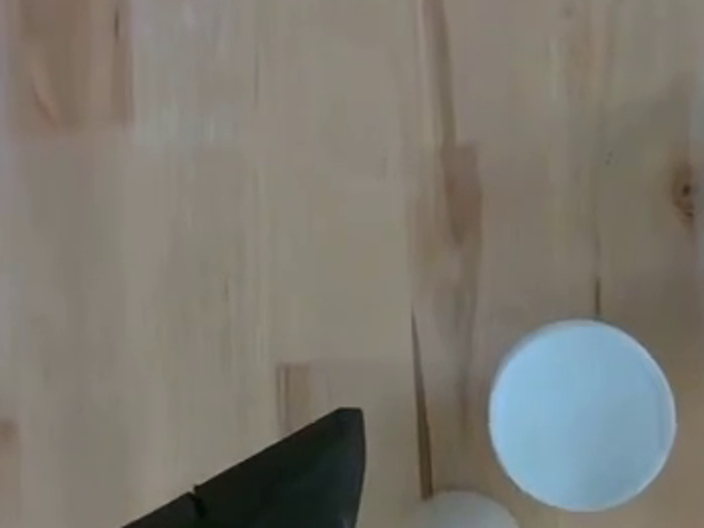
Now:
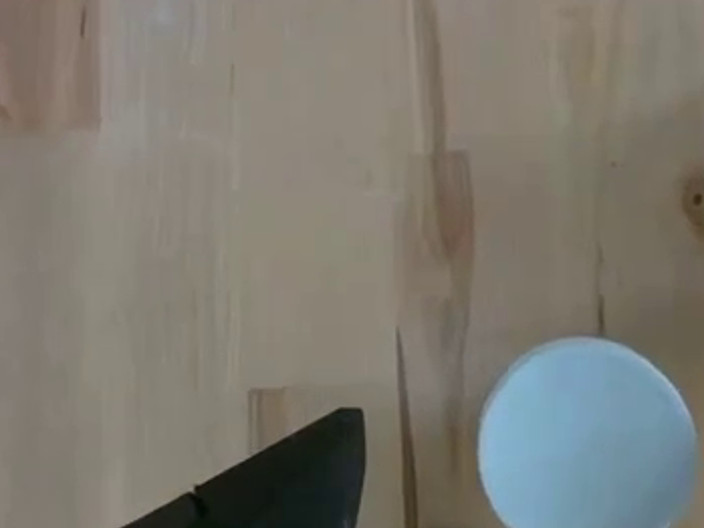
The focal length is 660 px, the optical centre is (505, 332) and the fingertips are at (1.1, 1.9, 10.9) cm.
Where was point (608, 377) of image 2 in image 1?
[599, 357]
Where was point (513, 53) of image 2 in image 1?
[516, 51]
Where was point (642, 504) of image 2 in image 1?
[628, 462]
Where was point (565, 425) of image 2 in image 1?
[564, 396]
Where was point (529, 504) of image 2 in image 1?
[533, 462]
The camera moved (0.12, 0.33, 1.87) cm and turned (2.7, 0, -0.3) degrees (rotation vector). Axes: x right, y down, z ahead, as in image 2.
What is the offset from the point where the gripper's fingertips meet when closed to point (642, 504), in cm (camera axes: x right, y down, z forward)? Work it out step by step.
In image 1: (628, 462)
Lens distortion: small, but the point shifts too little to triangulate reliably
Depth ≈ 10.4 cm
Right of the camera = (x - centre x) × depth / focal length = (642 - 505) × 10.4 / 660 = 2.2 cm
Down from the camera = (y - centre y) × depth / focal length = (504 - 332) × 10.4 / 660 = 2.7 cm
From the fingertips = (right, down, depth) - fingertips = (2.2, 2.7, 10.4) - (1.1, 1.9, 10.9) = (1.1, 0.8, -0.5) cm
Between the fingers? yes
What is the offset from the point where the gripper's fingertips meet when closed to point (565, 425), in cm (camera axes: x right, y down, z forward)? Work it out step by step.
In image 1: (564, 396)
Lens distortion: small
Corrected for the turn = (564, 396) rotated by (-2.7, 0, 0.3) degrees = (564, 428)
Parallax in y = 428 - 425 = 3 px, too small to triangulate
Depth ≈ 10.6 cm
Right of the camera = (x - centre x) × depth / focal length = (565 - 505) × 10.6 / 660 = 1.0 cm
Down from the camera = (y - centre y) × depth / focal length = (425 - 332) × 10.6 / 660 = 1.5 cm
From the fingertips = (right, down, depth) - fingertips = (1.0, 1.5, 10.6) - (1.1, 1.9, 10.9) = (-0.1, -0.4, -0.3) cm
Between the fingers? yes
